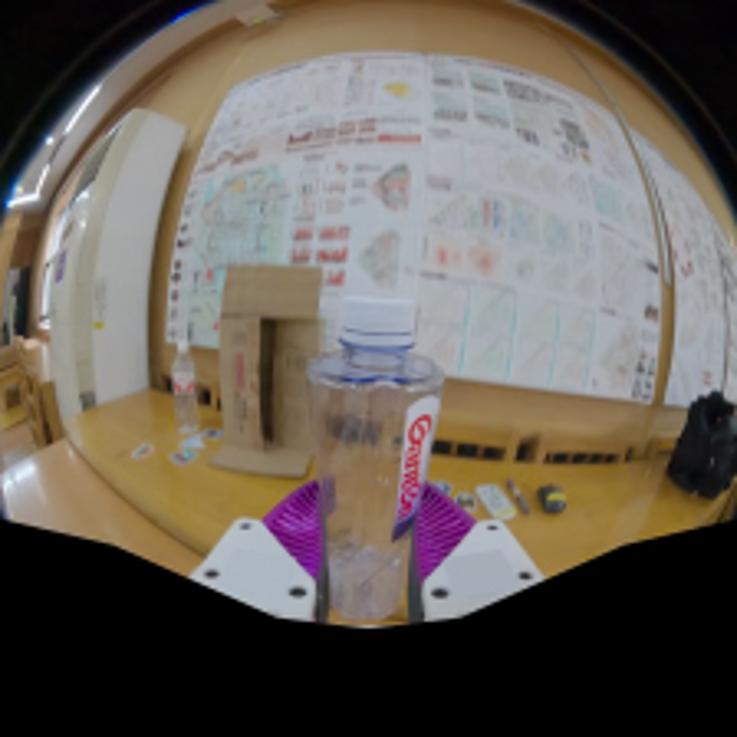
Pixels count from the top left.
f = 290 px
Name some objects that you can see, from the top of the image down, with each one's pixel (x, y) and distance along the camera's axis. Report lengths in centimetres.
- brown cardboard box: [271, 314], 54.8 cm
- yellow tape measure: [551, 498], 43.7 cm

